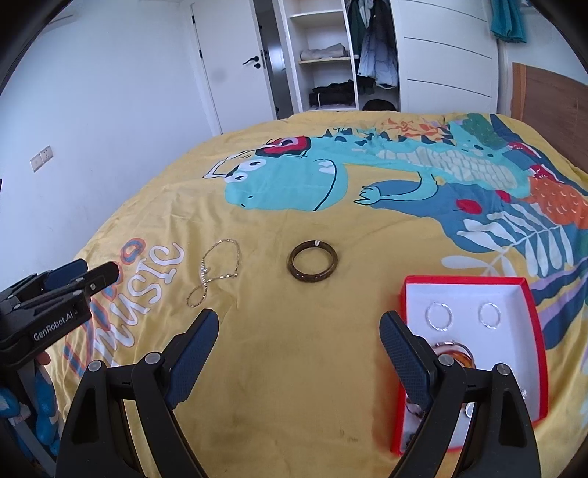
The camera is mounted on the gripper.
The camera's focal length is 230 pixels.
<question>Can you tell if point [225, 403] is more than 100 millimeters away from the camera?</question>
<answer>yes</answer>
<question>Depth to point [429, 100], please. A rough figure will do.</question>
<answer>~101 centimeters</answer>
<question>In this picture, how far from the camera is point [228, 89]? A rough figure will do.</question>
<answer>~163 centimeters</answer>
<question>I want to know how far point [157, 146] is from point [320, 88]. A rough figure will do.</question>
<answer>~140 centimeters</answer>
